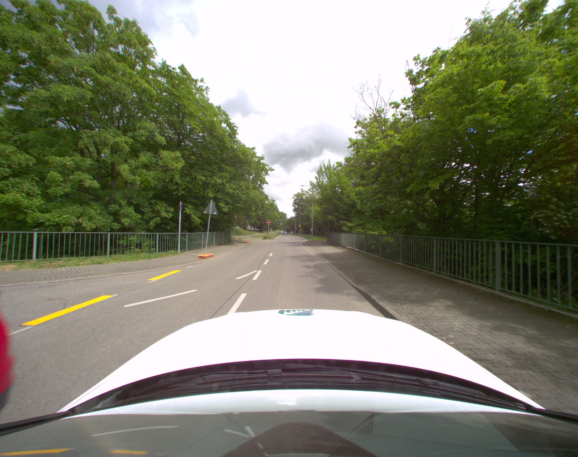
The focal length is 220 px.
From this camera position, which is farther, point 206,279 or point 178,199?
point 178,199

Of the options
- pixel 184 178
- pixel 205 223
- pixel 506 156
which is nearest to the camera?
pixel 506 156

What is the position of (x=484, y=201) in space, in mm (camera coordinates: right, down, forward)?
(5988, -790, 6769)

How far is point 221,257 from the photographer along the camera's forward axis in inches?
460

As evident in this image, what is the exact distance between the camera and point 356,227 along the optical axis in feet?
58.5

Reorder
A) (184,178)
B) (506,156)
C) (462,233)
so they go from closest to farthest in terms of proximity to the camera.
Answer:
(506,156)
(462,233)
(184,178)

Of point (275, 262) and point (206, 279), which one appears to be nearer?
point (206, 279)

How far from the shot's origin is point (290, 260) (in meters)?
10.6

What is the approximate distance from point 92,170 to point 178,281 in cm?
824

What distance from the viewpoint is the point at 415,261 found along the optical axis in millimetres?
7711

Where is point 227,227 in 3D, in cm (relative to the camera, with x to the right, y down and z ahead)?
(-611, -1, 2022)

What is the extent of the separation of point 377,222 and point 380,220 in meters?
0.57

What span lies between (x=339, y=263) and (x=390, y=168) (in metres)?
4.30

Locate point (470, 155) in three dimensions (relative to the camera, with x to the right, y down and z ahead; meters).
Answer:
(4.44, -1.76, 5.42)

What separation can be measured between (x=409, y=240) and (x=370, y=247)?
2554mm

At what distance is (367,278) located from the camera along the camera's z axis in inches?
250

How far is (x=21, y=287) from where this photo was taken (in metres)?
1.50

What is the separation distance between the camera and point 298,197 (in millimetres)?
64740

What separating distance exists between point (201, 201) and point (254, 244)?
6.99 metres

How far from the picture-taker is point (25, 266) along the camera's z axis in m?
1.60

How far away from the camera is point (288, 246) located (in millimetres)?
19126

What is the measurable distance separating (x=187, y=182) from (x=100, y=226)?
578 centimetres

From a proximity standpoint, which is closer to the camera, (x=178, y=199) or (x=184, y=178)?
(x=184, y=178)
